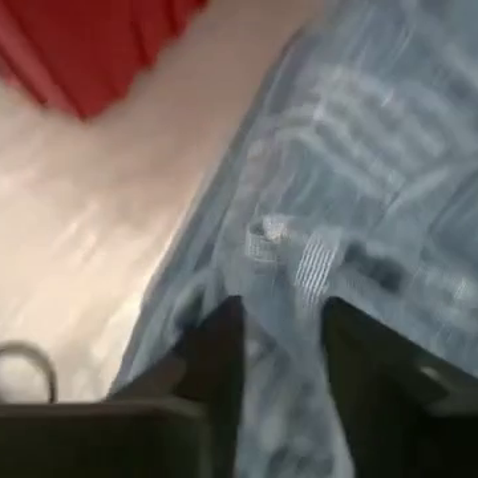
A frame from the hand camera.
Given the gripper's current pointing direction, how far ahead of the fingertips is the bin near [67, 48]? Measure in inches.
6.1in
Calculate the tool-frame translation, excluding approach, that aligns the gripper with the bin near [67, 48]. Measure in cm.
10.5cm left, 7.6cm up
